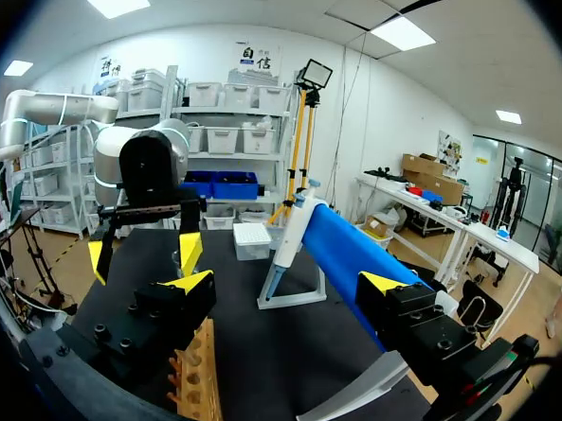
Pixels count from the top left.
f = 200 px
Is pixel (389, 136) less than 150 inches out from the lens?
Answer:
Yep.
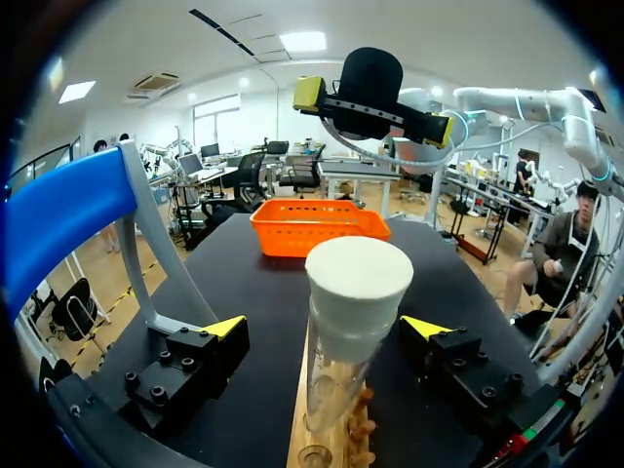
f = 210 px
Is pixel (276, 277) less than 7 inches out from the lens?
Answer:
Nope.
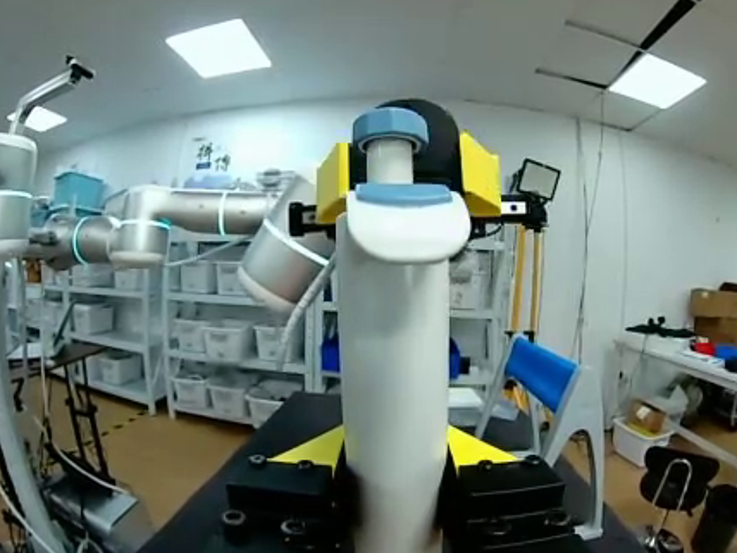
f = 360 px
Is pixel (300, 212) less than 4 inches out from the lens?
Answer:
Nope.
